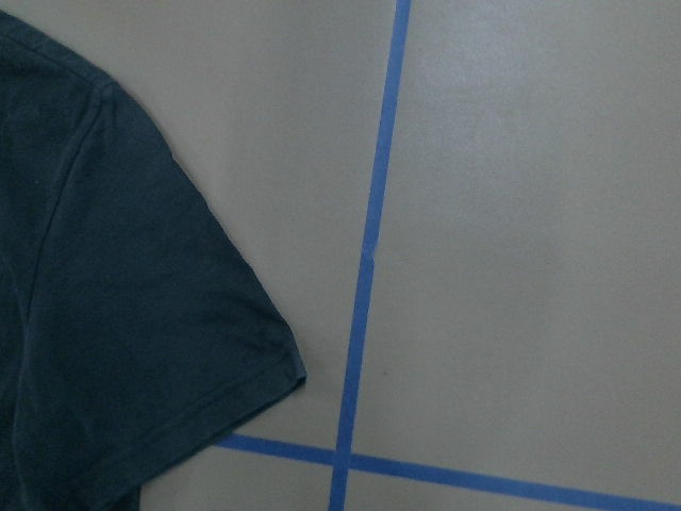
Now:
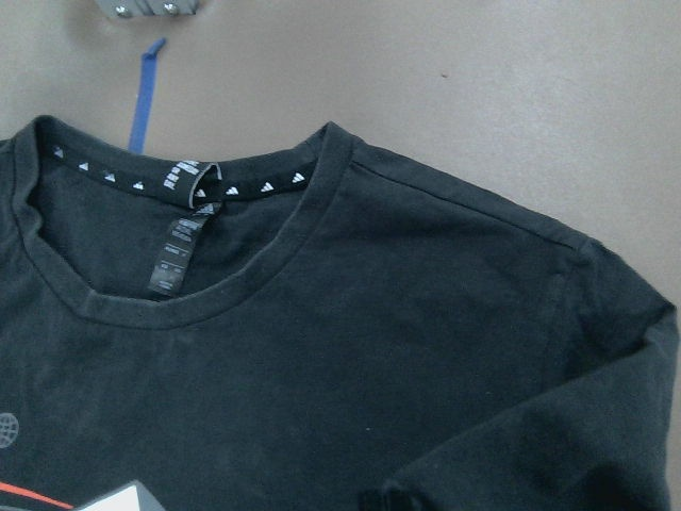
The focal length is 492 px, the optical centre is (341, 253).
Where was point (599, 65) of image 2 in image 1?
out of view
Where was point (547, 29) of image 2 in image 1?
out of view
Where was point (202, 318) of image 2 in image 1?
out of view
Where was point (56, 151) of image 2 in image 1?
out of view
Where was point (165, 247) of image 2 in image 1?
out of view
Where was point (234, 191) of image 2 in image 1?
out of view
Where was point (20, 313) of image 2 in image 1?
out of view
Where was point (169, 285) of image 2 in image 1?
out of view
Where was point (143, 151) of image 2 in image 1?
out of view
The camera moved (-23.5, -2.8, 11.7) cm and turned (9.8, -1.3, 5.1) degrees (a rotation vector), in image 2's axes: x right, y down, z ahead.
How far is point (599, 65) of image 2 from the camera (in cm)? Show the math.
In image 1: out of view, so can't triangulate
Depth by eye ≈ 27.6 cm
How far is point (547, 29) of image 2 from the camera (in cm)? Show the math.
In image 1: out of view, so can't triangulate
Depth by eye ≈ 28.5 cm
